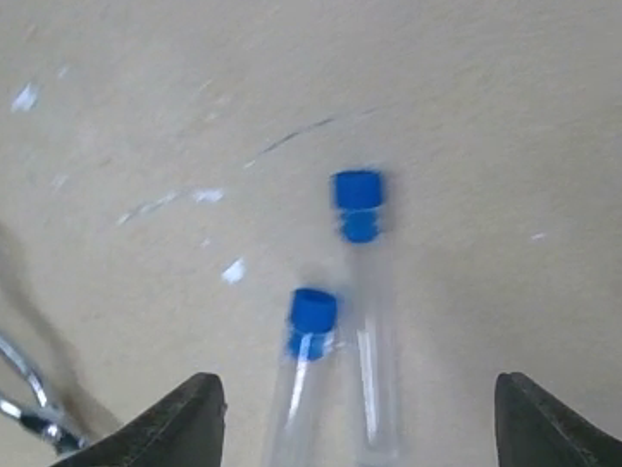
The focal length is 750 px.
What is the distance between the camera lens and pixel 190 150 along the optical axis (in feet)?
0.664

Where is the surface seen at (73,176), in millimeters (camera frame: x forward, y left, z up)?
(210, 64, 15)

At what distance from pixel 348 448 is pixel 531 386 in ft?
0.319

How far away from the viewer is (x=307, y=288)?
0.672 feet

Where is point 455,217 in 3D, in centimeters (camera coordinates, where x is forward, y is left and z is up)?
(19.3, -3.8, 0.4)

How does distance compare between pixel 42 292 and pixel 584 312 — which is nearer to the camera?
pixel 584 312

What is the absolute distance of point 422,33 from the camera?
0.186m

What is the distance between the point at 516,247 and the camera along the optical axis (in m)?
0.192

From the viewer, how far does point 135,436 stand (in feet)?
0.350

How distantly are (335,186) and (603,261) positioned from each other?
0.072 metres

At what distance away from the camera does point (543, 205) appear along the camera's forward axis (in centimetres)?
18.9

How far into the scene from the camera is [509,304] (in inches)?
7.69

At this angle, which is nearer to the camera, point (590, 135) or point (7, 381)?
point (590, 135)

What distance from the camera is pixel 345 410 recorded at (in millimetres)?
210

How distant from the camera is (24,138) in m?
0.210

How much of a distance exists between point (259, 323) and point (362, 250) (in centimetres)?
3.6

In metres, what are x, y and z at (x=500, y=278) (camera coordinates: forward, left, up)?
(0.195, -0.050, -0.012)

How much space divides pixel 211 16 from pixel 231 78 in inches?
0.61

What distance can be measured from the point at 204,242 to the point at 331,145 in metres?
0.044

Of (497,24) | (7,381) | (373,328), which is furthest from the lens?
(7,381)

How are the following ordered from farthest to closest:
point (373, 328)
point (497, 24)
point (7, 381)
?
point (7, 381) > point (373, 328) > point (497, 24)

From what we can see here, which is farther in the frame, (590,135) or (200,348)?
(200,348)

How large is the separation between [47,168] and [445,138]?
10.7cm
